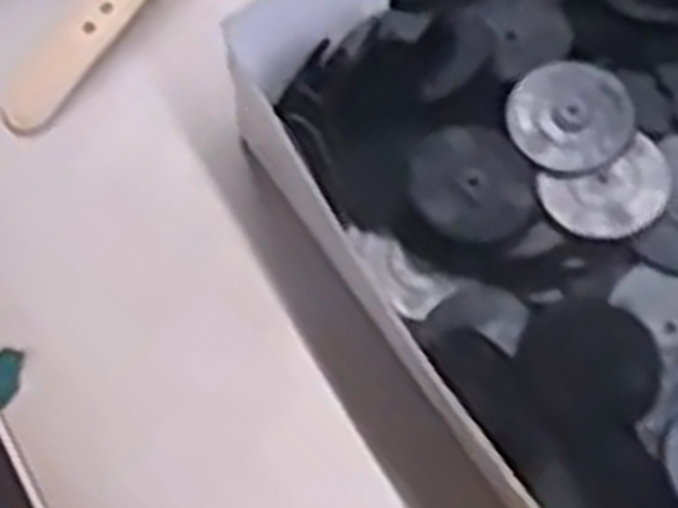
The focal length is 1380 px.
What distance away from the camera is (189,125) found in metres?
0.336

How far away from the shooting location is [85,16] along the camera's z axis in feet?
1.108

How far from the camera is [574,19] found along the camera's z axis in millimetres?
315

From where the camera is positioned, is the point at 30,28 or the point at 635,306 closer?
the point at 635,306

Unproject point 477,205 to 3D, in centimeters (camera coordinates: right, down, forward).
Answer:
(2.9, -1.0, 28.8)

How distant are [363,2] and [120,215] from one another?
0.251 ft

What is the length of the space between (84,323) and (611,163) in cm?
12.3

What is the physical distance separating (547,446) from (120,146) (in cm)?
12.6

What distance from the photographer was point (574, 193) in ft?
0.956

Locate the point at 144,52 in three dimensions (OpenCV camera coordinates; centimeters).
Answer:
(-4.9, -5.0, 34.1)

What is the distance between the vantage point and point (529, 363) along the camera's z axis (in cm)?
28.9

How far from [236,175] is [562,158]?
0.082 meters

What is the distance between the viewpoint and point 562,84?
30.1cm

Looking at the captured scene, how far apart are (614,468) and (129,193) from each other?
0.424ft

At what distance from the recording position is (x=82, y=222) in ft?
1.061

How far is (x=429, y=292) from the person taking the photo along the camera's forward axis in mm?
297

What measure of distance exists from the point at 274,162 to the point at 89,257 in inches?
1.93

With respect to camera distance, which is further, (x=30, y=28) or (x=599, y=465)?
(x=30, y=28)

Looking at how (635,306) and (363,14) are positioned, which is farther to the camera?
(363,14)

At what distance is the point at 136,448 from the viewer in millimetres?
302

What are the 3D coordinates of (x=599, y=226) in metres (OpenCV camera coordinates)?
(0.054, -0.006, 0.288)
